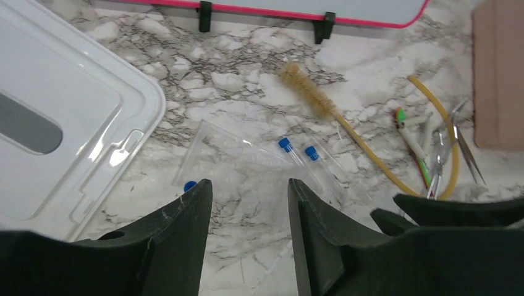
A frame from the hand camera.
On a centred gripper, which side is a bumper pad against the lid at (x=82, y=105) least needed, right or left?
right
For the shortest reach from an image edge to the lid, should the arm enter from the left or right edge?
left
